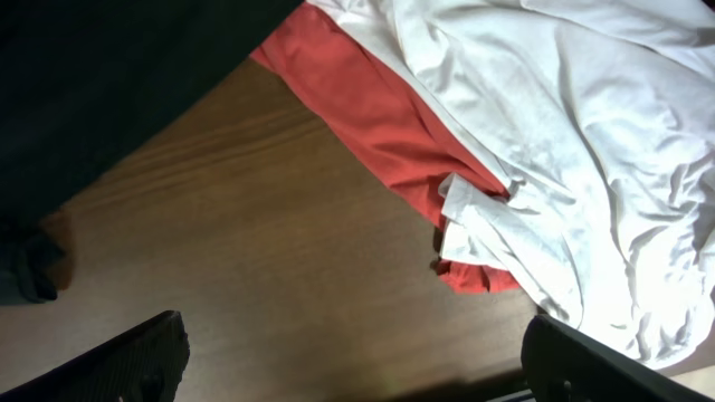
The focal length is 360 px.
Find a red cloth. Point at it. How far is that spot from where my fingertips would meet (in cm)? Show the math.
Where the fingertips would meet: pixel (353, 333), depth ≈ 9.5 cm
Red cloth: pixel (349, 88), depth ≈ 30.6 cm
Ahead = object depth − fingertip depth = 30.6 − 9.5 = 21.1 cm
Right of the fingertips ≈ -0.4 cm
Down from the fingertips ≈ -12.9 cm
Distance = √(ahead² + right² + down²) = √(21.1² + (-0.4)² + (-12.9)²) = 24.7 cm
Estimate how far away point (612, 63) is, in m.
0.30
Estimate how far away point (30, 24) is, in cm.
29.4
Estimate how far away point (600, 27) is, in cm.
29.2
